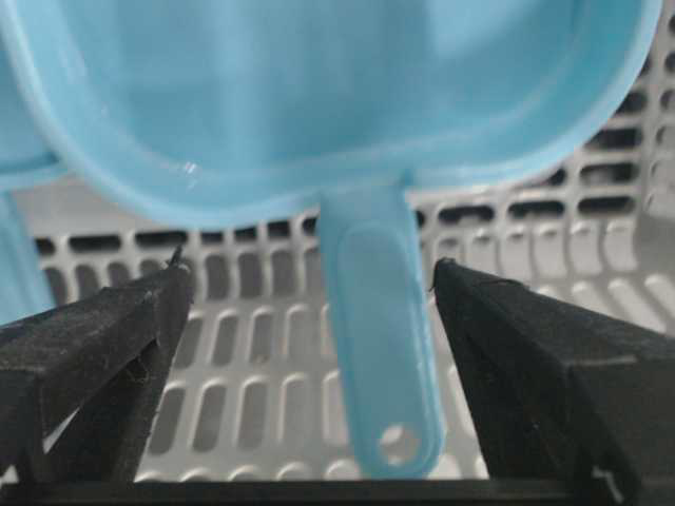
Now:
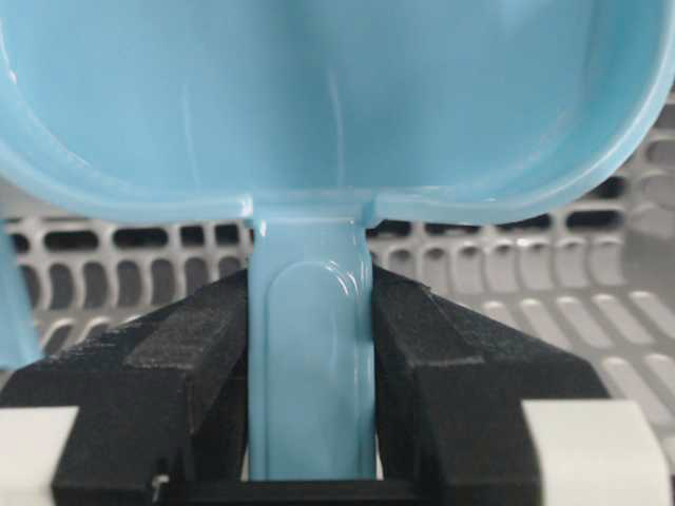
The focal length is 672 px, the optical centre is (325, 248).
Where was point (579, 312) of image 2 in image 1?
[594, 298]
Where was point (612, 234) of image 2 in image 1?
[624, 218]
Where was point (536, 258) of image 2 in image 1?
[549, 245]
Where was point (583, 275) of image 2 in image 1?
[597, 261]
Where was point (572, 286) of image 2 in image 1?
[586, 272]
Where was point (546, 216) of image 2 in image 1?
[559, 201]
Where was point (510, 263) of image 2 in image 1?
[525, 250]
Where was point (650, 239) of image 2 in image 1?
[663, 224]
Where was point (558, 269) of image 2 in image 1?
[572, 255]
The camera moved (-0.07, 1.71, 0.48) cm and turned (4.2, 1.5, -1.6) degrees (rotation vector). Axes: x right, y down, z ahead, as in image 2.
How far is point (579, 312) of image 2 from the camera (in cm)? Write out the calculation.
In image 1: (594, 298)
Lens distortion: small
Corrected for the turn = (594, 298) rotated by (-4.2, -1.5, 1.6) degrees = (574, 354)
Parallax in y = 354 - 312 = 42 px
Pixels from centre = 354 - 248 = 106 px
Depth = (focal length * move down - pixels from centre * move ahead) / parallax = (672 * 1.71 - 106 * 0.48) / 42 = (1149.12 - 50.88) / 42 = 1098.24 / 42 = 26.1 cm
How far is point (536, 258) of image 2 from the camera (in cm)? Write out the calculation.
In image 1: (549, 245)
Lens distortion: small
Corrected for the turn = (549, 245) rotated by (-4.2, -1.5, 1.6) degrees = (529, 300)
Parallax in y = 300 - 258 = 42 px
Pixels from centre = 300 - 248 = 52 px
Depth = (focal length * move down - pixels from centre * move ahead) / parallax = (672 * 1.71 - 52 * 0.48) / 42 = (1149.12 - 24.96) / 42 = 1124.16 / 42 = 26.8 cm
